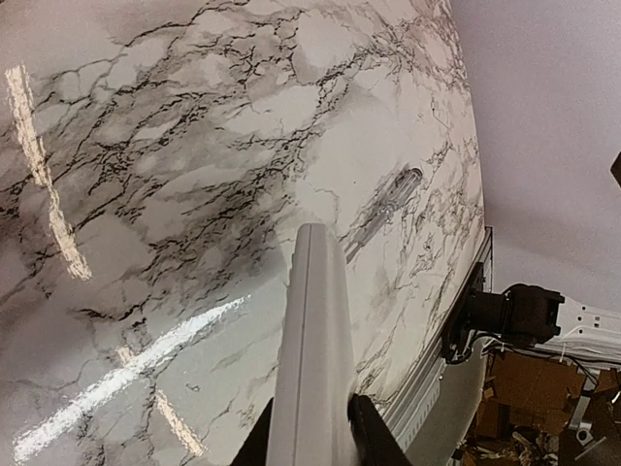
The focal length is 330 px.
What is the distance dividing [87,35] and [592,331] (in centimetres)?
57.4

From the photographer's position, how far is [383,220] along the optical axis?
265 millimetres

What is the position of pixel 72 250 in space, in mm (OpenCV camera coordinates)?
(-91, 4, 99)

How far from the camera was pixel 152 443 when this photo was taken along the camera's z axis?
0.124 m

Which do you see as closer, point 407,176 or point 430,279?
point 407,176

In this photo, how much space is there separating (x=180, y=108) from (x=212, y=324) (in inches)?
4.02

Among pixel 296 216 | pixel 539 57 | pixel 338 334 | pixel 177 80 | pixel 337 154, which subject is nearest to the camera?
pixel 338 334

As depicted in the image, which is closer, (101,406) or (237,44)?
(101,406)

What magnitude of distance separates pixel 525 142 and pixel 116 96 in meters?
0.611

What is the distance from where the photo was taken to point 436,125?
1.146ft

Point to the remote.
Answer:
(312, 340)

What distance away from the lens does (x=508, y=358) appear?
6.613ft

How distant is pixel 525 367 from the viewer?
6.440 ft

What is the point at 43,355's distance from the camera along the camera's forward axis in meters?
0.089

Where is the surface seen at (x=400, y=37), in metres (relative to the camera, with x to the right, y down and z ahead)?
(0.084, -0.202, 0.278)

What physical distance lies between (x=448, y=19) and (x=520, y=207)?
1.227 feet

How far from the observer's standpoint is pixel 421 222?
326 mm

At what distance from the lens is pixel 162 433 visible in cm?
12.8
